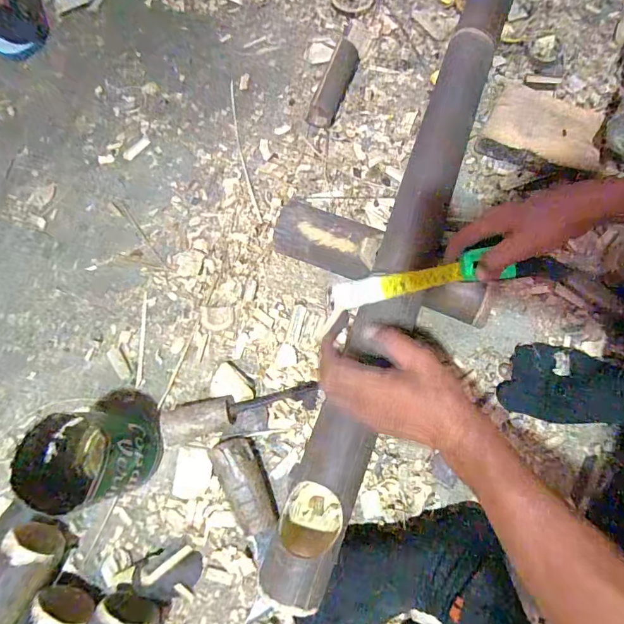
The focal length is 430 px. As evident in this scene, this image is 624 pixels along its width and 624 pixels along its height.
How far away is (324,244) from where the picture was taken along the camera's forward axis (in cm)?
56.6

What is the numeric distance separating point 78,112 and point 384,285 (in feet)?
1.995

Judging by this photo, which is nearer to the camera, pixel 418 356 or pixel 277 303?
pixel 418 356

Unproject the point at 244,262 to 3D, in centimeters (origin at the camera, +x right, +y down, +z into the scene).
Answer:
(-9.1, -7.6, 63.1)

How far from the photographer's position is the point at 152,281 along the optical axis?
2.124ft

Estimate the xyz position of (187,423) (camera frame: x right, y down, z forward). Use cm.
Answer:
(-14.2, 12.8, 55.3)

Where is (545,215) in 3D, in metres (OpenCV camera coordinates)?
(0.329, -0.136, 0.555)

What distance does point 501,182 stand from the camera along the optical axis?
0.592m

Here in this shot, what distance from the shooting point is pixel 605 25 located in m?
0.613

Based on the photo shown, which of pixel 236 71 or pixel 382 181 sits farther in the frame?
pixel 236 71

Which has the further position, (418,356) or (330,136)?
(330,136)

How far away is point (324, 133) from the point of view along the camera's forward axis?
0.657m

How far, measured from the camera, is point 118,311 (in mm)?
644

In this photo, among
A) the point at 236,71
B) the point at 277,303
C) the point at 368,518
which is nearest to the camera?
the point at 368,518

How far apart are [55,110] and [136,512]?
2.053ft

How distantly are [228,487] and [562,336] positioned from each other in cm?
46.8

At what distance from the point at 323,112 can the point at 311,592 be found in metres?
0.608

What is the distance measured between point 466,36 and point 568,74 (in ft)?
0.610

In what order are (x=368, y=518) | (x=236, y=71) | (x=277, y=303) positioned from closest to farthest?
1. (x=368, y=518)
2. (x=277, y=303)
3. (x=236, y=71)

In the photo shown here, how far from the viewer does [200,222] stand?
655 millimetres

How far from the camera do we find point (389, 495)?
54.4cm

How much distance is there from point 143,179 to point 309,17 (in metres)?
0.393

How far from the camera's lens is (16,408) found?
0.633m
